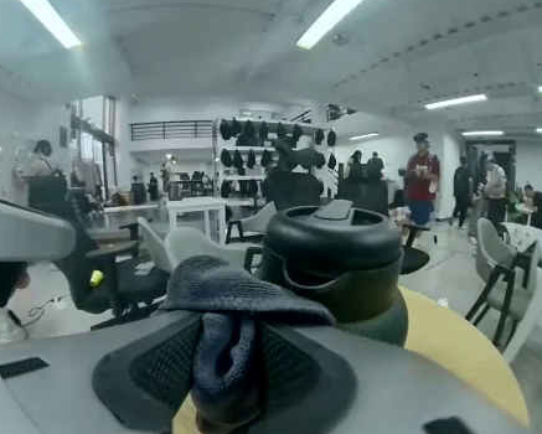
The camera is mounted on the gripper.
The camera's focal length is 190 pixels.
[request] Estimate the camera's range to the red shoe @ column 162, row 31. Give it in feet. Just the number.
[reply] not in frame
